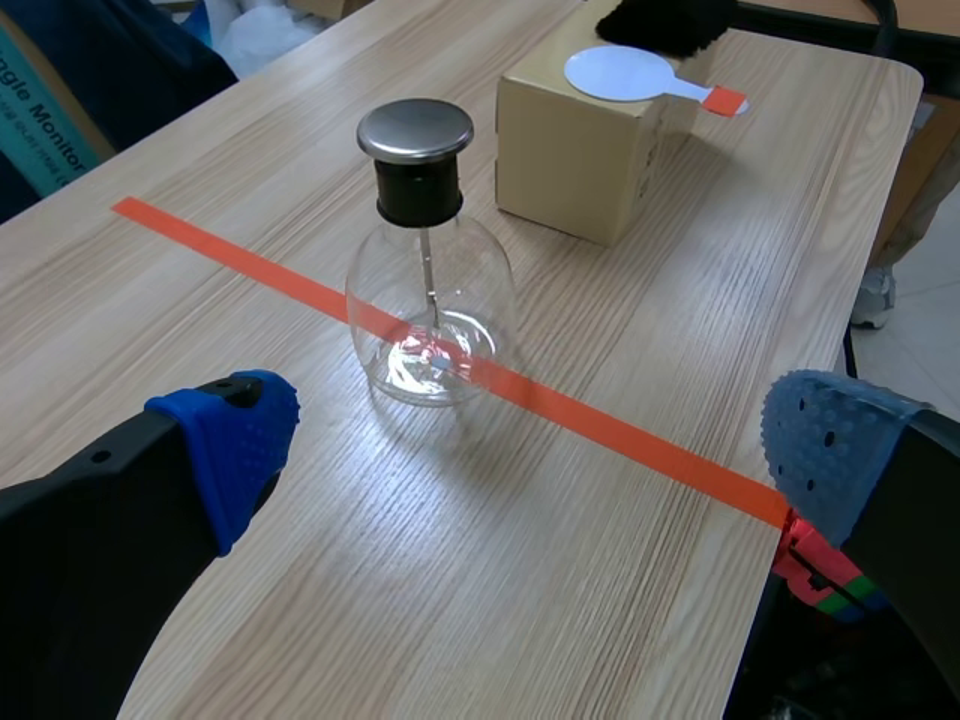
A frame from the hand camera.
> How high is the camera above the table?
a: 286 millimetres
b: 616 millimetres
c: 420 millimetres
a
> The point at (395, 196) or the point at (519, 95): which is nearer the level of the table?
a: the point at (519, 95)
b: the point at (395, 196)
a
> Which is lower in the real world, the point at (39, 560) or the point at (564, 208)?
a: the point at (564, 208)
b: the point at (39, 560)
a
